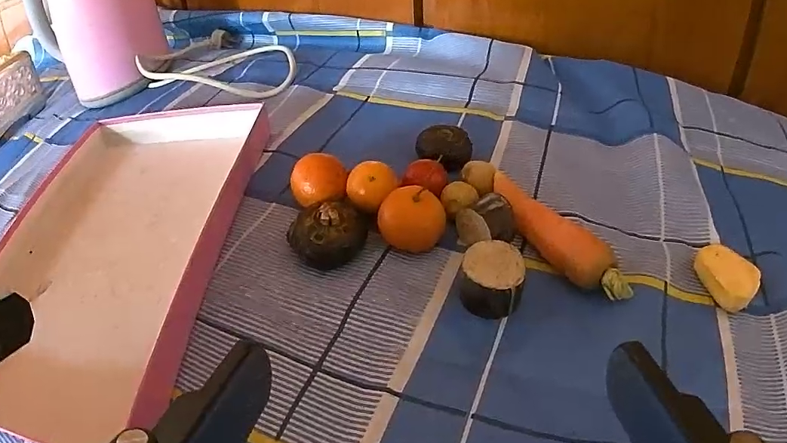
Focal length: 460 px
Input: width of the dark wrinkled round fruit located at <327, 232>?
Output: 4.5 cm wide.
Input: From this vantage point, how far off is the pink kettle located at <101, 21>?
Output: Roughly 40.4 cm from the viewpoint.
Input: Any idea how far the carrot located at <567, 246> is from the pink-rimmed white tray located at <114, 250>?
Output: Just about 30.3 cm.
